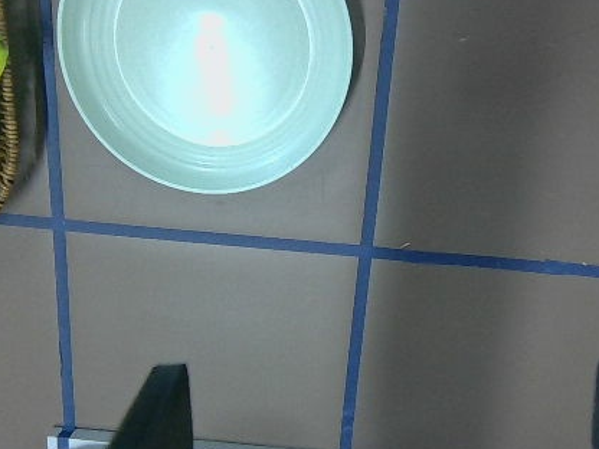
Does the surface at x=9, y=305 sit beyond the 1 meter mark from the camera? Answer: No
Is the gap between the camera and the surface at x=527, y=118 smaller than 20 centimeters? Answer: No
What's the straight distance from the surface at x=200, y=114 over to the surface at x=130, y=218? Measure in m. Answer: The distance is about 0.101 meters.
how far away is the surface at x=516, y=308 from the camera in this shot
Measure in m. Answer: Its depth is about 0.512 meters.
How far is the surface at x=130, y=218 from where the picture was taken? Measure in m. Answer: It's about 0.517 meters away.
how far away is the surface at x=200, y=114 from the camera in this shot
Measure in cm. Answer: 47.7 centimeters or so.
